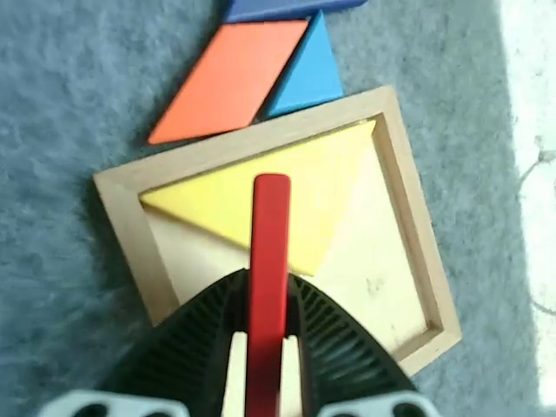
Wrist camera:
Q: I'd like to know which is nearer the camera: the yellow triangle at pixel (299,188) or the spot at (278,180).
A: the spot at (278,180)
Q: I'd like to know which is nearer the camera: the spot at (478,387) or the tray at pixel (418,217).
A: the tray at pixel (418,217)
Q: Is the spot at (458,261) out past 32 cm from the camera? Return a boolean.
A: false
